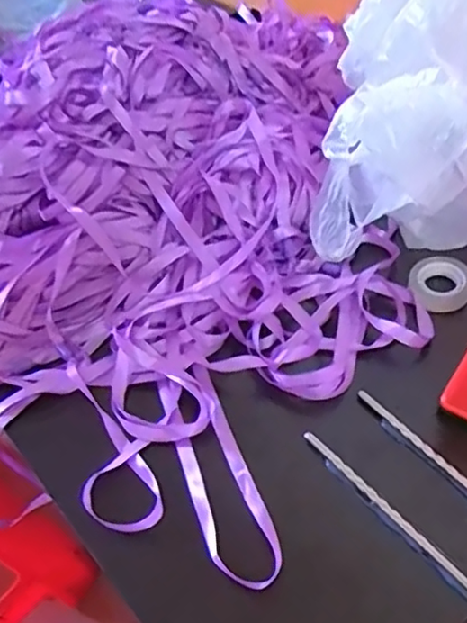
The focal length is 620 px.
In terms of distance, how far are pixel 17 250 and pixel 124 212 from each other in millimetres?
87

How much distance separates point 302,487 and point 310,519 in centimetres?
2.2

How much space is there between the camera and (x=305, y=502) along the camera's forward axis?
14.84 inches

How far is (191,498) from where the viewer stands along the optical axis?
15.09 inches

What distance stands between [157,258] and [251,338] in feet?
0.324

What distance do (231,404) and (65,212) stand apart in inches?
7.96

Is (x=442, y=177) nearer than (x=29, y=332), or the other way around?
(x=442, y=177)

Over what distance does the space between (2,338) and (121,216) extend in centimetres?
13.0

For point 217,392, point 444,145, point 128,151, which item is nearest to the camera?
point 444,145

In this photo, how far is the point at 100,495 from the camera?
39.8cm

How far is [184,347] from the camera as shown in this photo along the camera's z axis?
0.456 meters

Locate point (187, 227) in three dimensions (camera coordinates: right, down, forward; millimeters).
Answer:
(-35, -61, 502)

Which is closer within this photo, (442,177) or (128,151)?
(442,177)

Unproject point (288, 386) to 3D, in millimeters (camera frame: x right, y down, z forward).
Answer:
(38, 54, 428)

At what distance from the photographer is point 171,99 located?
583mm

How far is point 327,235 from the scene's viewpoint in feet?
1.492

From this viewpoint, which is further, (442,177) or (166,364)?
(166,364)

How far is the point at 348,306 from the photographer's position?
47.4 centimetres

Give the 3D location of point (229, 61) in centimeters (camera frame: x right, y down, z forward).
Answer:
(-0.2, -22.1, 61.1)

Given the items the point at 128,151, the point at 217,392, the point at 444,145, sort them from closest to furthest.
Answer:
the point at 444,145 → the point at 217,392 → the point at 128,151

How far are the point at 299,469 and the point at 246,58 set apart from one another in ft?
1.289

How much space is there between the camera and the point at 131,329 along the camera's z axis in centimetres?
45.6

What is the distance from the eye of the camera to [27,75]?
60.9 cm
